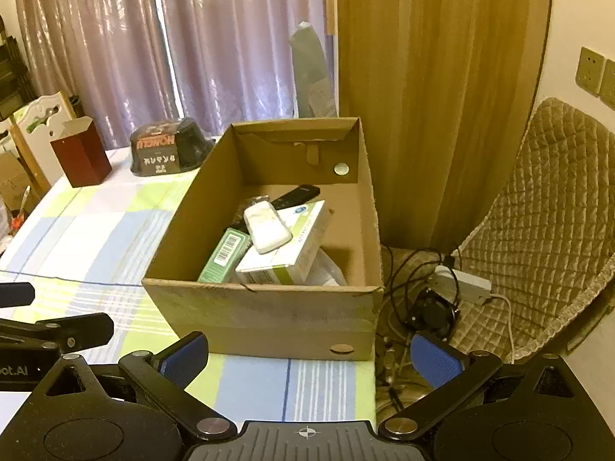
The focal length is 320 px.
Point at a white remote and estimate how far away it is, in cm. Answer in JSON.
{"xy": [268, 232], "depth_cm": 33.6}
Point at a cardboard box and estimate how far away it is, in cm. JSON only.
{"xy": [256, 158], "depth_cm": 52.5}
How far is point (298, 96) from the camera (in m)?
0.464
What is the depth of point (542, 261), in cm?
50.9
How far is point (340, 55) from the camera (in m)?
0.587
